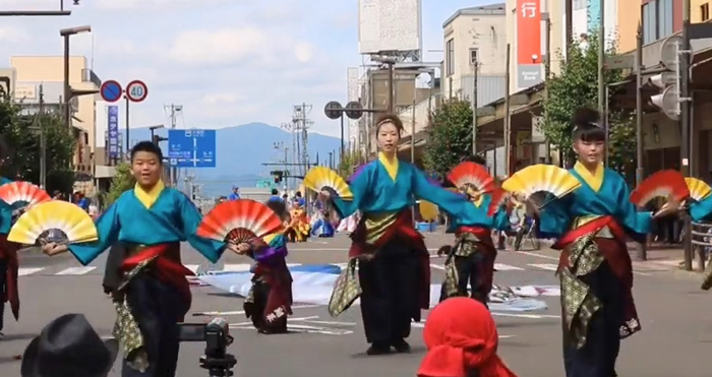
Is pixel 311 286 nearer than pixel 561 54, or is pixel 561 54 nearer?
pixel 311 286

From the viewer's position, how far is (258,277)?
14.4m

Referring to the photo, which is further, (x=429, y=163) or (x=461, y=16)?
(x=461, y=16)

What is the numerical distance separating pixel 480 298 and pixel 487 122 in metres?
38.7

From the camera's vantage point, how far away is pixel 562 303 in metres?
9.19

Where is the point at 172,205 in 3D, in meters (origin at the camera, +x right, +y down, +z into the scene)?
(-1.16, 0.11, 8.91)

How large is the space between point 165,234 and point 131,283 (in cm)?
37

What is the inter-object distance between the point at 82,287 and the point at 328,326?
6.92m

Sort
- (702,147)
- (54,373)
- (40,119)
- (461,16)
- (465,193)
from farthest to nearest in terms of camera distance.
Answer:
(461,16), (40,119), (702,147), (465,193), (54,373)

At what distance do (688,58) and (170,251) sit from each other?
1667cm

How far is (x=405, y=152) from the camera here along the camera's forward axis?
7219cm

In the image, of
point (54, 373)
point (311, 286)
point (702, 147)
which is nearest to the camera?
point (54, 373)

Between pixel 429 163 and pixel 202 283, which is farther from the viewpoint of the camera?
pixel 429 163

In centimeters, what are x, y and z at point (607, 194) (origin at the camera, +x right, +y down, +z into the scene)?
(164, 4, 915)

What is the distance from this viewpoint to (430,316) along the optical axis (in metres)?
4.62

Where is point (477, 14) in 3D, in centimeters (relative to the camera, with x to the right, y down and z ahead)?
(659, -943, 7631)

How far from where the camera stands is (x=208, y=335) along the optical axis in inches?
215

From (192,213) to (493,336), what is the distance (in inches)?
185

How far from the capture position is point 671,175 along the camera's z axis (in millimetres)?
9812

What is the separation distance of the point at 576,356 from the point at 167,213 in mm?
2781

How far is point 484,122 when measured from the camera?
172 feet

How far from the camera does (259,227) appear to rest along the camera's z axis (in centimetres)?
919

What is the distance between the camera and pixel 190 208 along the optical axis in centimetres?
897
